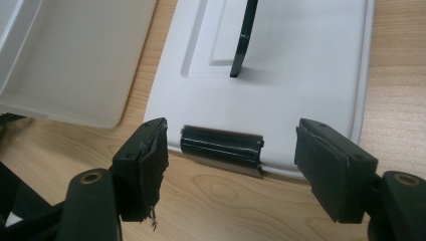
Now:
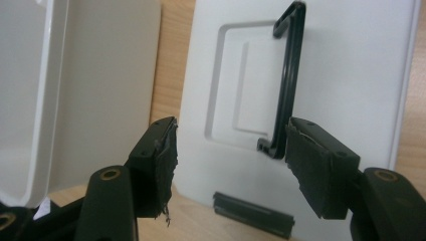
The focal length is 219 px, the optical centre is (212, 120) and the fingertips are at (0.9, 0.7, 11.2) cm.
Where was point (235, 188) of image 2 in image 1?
[204, 118]
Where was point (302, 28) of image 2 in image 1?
out of view
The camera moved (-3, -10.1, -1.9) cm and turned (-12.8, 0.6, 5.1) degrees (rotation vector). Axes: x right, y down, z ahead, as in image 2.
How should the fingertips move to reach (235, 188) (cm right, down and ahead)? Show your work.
Same point in image 1: (204, 118)
Lens distortion: small
With the camera's turn undone = (204, 118) rotated by (12.8, -0.6, -5.1) degrees = (199, 69)
Shift in y = 69 - 188 = -119 px
Pixels from centre = 69 - 120 = -51 px
Depth = (focal length × move down - pixels from centre × move ahead) / shift = (219 × (-10.1) - (-51) × (-1.9)) / (-119) = (-2211.9 - 96.9) / (-119) = -2308.8 / (-119) = 19.4 cm
Right of the camera = (x - centre x) × depth / focal length = (235 - 212) × 19.4 / 219 = 2.0 cm
Down from the camera = (y - centre y) × depth / focal length = (188 - 120) × 19.4 / 219 = 6.0 cm
Offset = (right, down, depth) - fingertips = (2.0, 6.0, 19.4) - (0.9, 0.7, 11.2) = (1.1, 5.3, 8.2) cm
Is that point where the fingertips would close? no
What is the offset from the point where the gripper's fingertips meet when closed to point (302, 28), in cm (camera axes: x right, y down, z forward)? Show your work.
Same point in image 1: out of view, so can't triangulate
Estimated depth ≈ 13.7 cm
Right of the camera = (x - centre x) × depth / focal length = (302 - 212) × 13.7 / 219 = 5.6 cm
Down from the camera = (y - centre y) × depth / focal length = (28 - 120) × 13.7 / 219 = -5.8 cm
Offset = (right, down, depth) - fingertips = (5.6, -5.8, 13.7) - (0.9, 0.7, 11.2) = (4.7, -6.5, 2.5) cm
Is that point where the fingertips would close? no
